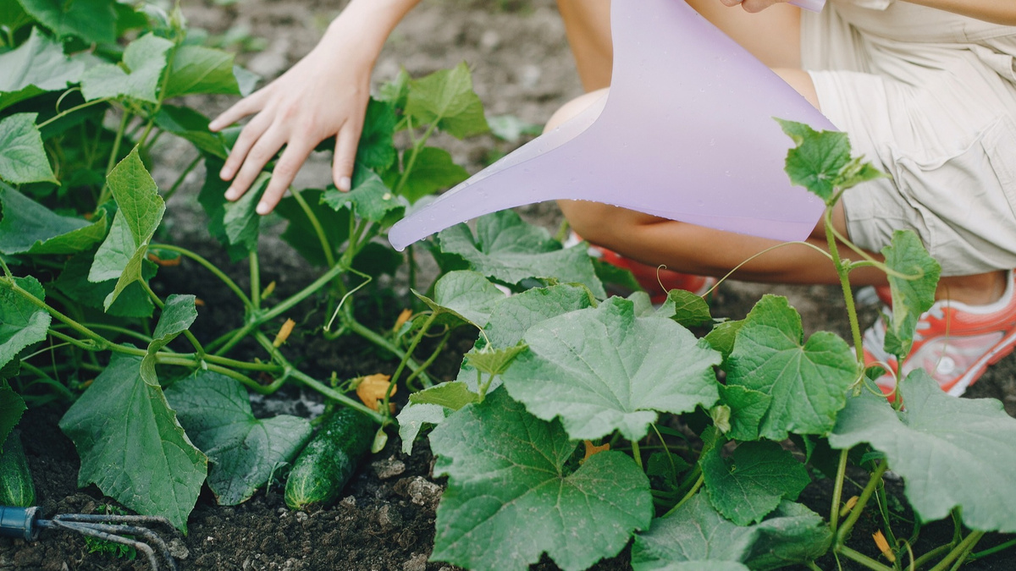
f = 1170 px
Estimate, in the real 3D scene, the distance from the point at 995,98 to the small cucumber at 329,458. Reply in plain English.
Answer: The point at 995,98 and the small cucumber at 329,458 are 61.7 cm apart.
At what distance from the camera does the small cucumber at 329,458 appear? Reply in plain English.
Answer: Looking through the camera, the small cucumber at 329,458 is about 93.6 cm away.
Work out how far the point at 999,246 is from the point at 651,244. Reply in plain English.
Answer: Going straight from the point at 999,246 to the point at 651,244 covers 29.3 cm.
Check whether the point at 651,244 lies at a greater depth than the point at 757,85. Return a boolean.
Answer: true
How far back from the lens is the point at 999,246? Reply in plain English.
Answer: The point at 999,246 sits 97.7 cm from the camera.
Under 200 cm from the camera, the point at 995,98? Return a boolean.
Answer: true
